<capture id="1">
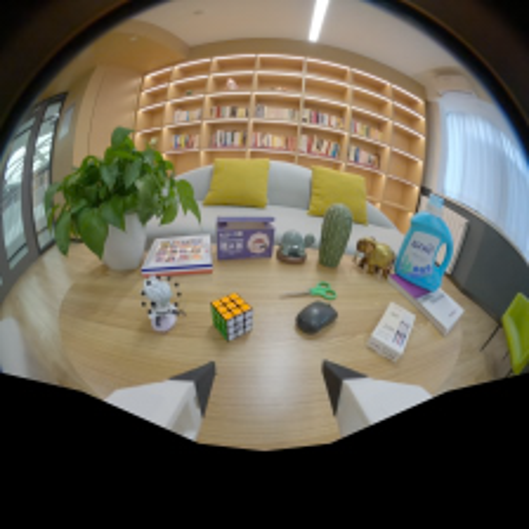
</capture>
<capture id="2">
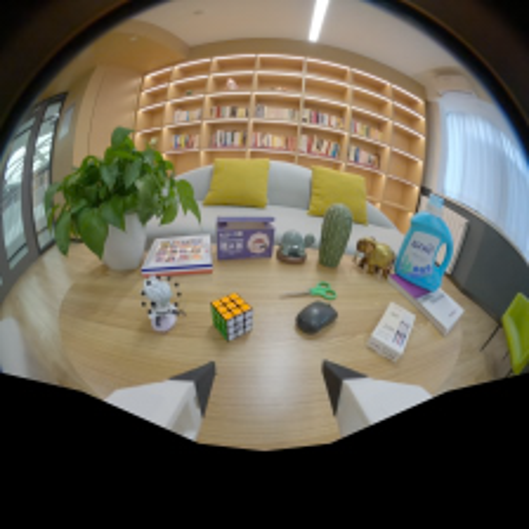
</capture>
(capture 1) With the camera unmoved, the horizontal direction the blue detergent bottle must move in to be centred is left.
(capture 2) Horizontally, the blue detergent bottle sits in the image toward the right.
